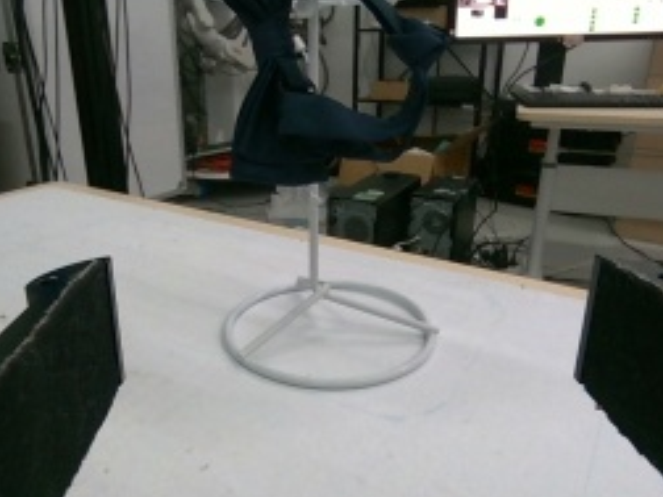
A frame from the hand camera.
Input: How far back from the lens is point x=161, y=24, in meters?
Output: The camera is 2.593m from point x=161, y=24.
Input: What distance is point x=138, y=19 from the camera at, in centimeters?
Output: Maybe 246.9cm.
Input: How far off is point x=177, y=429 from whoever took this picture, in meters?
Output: Looks like 0.277m.
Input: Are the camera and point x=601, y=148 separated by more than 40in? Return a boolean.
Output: True
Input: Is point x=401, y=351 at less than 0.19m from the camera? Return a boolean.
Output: False
